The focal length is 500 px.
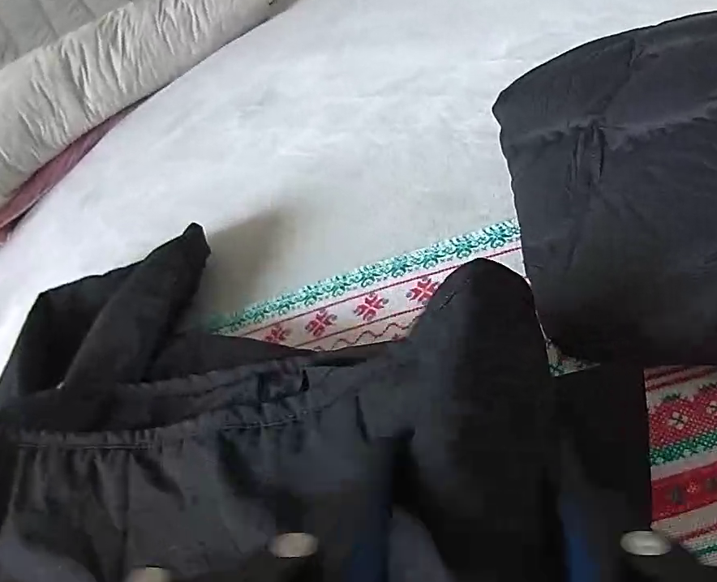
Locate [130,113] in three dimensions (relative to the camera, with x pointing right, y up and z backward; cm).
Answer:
(-59.4, 43.7, -110.5)

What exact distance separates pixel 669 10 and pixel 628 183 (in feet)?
1.13

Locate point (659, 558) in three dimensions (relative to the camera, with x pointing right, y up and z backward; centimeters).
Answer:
(4.7, -4.5, -6.2)

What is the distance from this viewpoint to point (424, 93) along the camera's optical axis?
0.41m

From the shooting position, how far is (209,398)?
0.24 meters

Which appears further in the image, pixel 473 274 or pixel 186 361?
pixel 186 361

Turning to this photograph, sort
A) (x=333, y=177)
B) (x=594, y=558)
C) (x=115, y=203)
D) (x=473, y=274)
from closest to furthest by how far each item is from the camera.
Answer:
(x=594, y=558) < (x=473, y=274) < (x=333, y=177) < (x=115, y=203)

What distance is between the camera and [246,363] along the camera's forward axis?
24.9 cm

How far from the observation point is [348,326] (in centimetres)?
25.4

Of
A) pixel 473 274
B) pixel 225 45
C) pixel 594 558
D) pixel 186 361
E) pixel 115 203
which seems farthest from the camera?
pixel 225 45

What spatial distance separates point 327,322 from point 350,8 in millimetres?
763

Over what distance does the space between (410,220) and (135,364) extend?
183 millimetres

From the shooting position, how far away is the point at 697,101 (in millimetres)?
170

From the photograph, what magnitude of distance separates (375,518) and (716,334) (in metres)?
0.13

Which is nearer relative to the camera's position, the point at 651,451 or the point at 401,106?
the point at 651,451

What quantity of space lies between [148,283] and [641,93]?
30.0 centimetres

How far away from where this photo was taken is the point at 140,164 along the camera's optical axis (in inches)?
27.43

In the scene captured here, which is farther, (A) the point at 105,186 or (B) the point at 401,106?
(A) the point at 105,186

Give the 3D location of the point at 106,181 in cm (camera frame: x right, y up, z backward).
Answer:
(-42.8, 17.9, -74.3)

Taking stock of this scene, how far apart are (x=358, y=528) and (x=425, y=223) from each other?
218 mm

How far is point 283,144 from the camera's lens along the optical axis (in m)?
0.46

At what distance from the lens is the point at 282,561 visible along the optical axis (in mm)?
74

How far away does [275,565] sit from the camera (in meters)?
0.07
